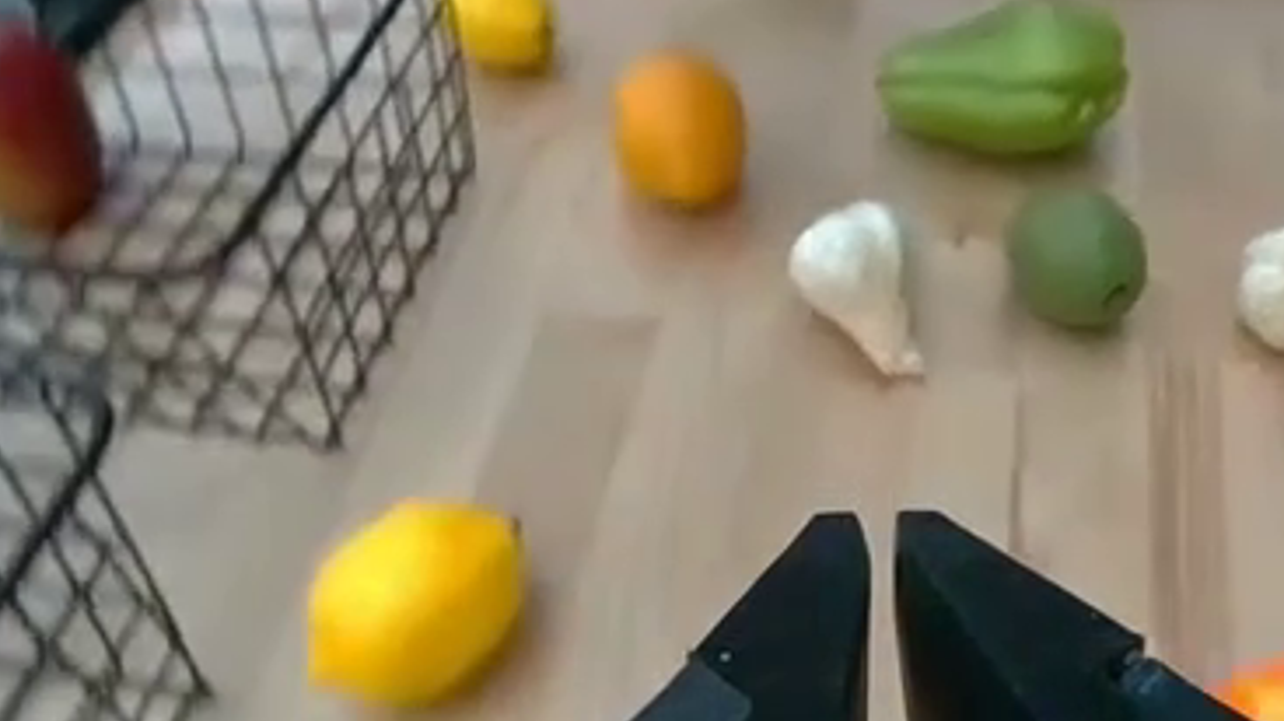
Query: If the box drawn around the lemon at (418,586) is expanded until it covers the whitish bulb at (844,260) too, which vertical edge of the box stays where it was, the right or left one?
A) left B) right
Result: A
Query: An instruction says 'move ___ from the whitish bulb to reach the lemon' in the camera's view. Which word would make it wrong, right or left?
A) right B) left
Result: A
